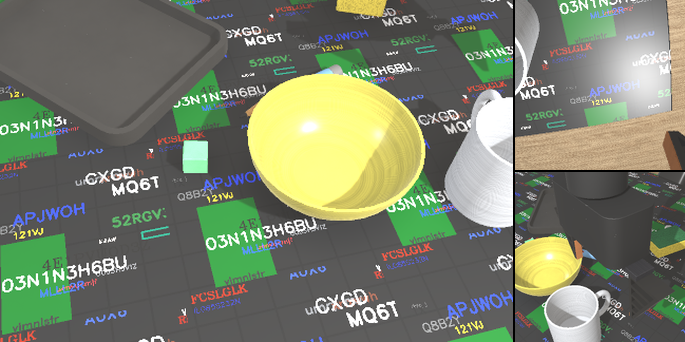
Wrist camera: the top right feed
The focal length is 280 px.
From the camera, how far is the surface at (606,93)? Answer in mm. 355 mm
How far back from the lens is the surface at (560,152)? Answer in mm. 1695 mm
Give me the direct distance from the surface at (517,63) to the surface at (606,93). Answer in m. 0.121 m
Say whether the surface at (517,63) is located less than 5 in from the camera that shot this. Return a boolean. false
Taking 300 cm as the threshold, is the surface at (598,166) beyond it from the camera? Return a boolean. false
